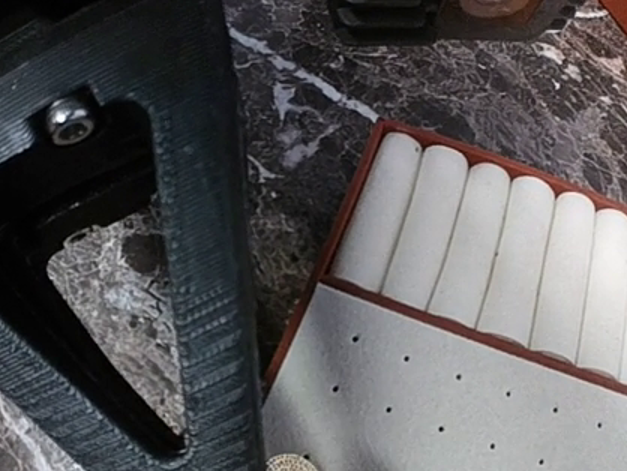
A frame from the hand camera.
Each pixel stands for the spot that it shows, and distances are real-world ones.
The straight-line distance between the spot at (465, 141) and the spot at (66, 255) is 15.4 centimeters.
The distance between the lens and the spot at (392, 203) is 15.3 centimeters.
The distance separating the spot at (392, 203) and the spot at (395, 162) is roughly 1.5 centimeters.
